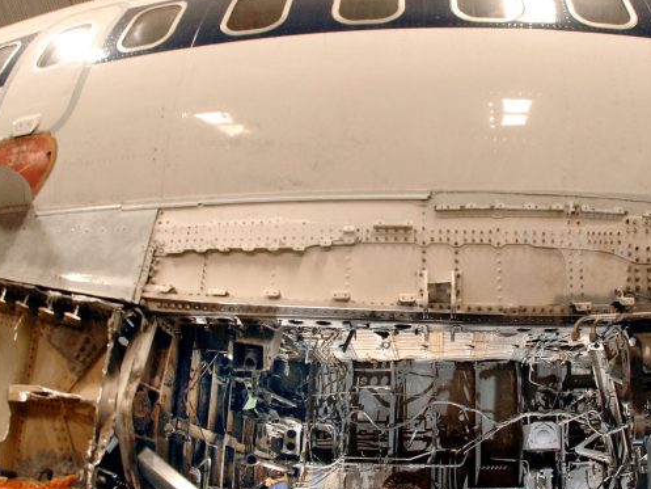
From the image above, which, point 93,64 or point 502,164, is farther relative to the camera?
point 93,64

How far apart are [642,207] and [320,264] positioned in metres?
1.89

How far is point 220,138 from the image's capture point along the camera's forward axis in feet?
12.3

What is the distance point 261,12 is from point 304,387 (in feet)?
9.28

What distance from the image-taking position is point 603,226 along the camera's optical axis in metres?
3.10

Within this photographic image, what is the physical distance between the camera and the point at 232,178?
3.60 m

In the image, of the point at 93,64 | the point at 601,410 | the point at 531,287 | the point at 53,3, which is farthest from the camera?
the point at 53,3

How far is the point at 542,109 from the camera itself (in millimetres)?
3425

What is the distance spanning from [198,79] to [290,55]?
63 cm

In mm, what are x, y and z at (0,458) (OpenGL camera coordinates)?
(-1828, -1235, -3378)

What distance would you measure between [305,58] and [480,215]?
5.30 feet

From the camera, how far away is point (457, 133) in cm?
344

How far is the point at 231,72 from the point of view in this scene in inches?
156

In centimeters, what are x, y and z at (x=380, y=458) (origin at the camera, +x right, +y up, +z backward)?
(48, -179, -459)

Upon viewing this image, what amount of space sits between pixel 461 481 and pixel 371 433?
92cm

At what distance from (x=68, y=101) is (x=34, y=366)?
186 centimetres

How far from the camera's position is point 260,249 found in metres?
3.34

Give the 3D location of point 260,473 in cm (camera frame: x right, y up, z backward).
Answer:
(-46, -171, -416)

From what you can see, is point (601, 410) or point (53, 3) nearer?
point (601, 410)

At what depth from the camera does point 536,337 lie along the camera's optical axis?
11.1 feet

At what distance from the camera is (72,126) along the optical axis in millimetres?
4127

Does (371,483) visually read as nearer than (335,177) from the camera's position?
No

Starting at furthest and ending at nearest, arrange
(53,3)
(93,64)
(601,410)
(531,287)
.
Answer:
(53,3), (93,64), (601,410), (531,287)
